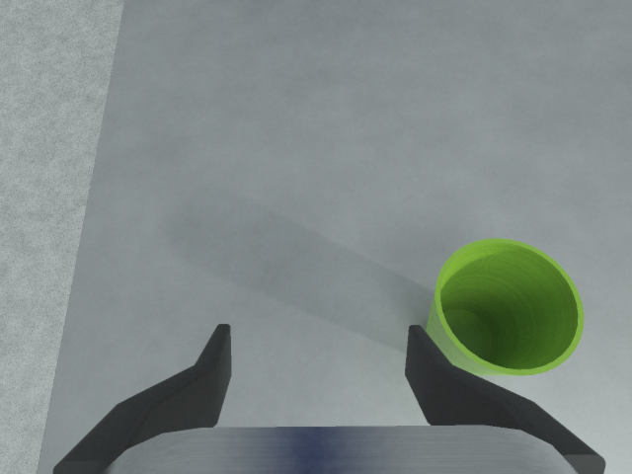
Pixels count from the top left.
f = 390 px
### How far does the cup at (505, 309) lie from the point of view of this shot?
approx. 0.287 m

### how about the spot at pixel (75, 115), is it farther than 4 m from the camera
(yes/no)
no

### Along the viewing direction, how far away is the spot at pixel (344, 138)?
approx. 0.422 m

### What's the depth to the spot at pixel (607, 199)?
approx. 0.362 m

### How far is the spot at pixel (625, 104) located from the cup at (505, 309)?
approx. 0.291 m

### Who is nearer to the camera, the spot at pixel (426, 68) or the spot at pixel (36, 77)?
the spot at pixel (426, 68)

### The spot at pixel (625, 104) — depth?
approx. 0.406 m

